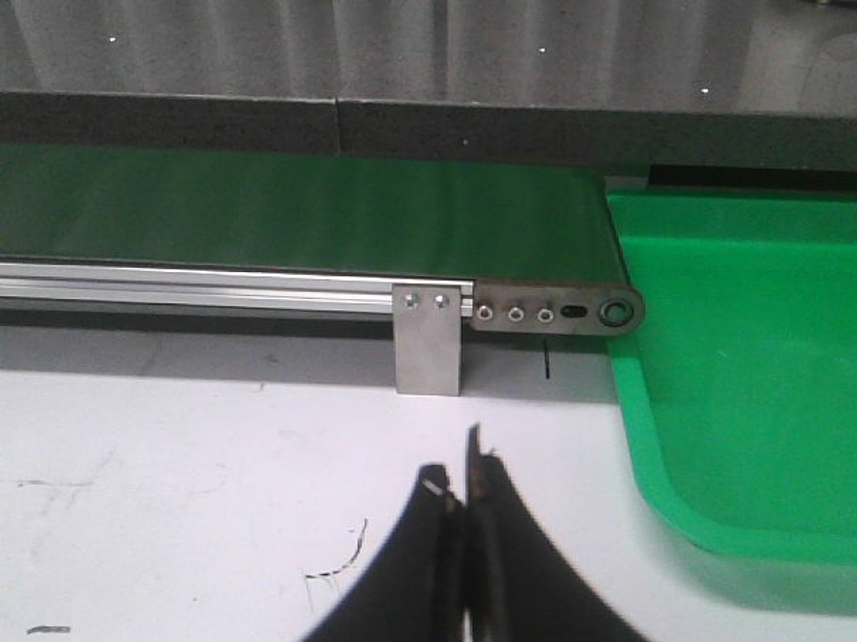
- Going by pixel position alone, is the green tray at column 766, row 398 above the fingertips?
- yes
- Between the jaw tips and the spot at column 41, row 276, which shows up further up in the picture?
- the spot at column 41, row 276
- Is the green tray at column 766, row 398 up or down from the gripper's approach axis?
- down
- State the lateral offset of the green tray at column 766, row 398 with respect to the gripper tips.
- right: 16.1 centimetres
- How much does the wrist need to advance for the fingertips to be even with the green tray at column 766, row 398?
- 23.3 centimetres
